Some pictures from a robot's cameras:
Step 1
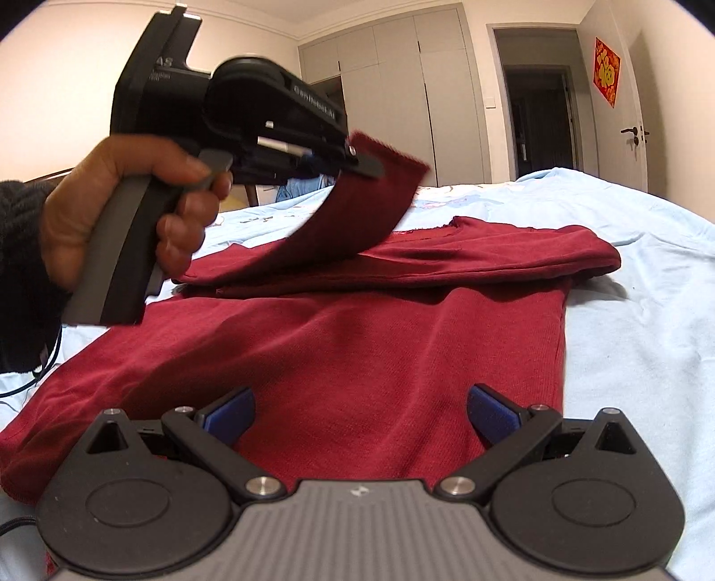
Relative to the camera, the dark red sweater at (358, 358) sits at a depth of 17.1 cm.
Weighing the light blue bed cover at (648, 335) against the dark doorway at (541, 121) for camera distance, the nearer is the light blue bed cover.
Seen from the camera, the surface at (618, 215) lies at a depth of 40.8 cm.
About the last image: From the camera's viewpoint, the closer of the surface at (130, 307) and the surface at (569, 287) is the surface at (130, 307).
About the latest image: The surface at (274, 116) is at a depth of 15.4 cm.
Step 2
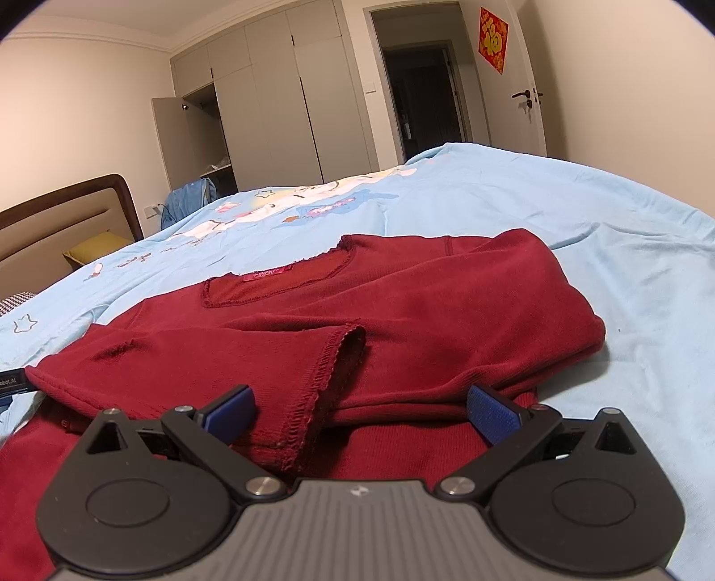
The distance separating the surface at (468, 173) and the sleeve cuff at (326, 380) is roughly 67.2 cm.
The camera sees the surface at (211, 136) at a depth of 290.2 cm.
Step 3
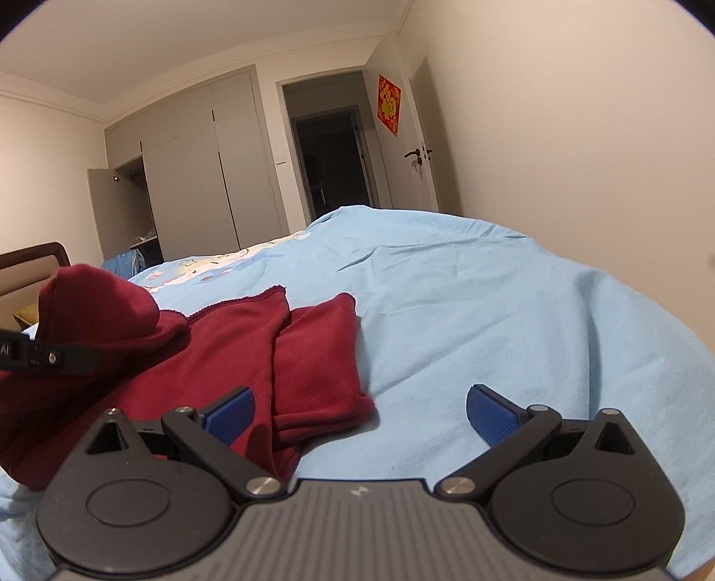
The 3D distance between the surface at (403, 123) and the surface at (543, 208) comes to 122.0 cm.
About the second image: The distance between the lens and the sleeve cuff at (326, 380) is 13.6 cm.
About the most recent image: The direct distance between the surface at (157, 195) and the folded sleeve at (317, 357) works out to 325.4 cm.
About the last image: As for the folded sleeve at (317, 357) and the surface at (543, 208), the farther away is the surface at (543, 208).
